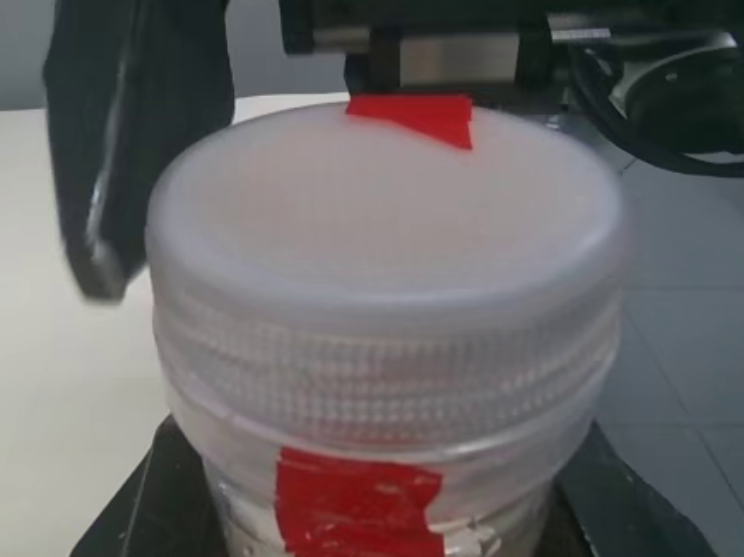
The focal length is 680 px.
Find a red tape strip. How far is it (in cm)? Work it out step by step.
Location: (353, 521)
Opposite edges: (286, 542), (442, 542)
Apparent span = 442 − 286 = 156 px
Real span ≈ 1.3 cm
Distance = focal length × real span / apparent span = 680 × 1.3 / 156 = 5.7 cm
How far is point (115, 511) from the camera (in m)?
0.07
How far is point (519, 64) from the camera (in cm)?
10.3
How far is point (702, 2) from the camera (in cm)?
8.6
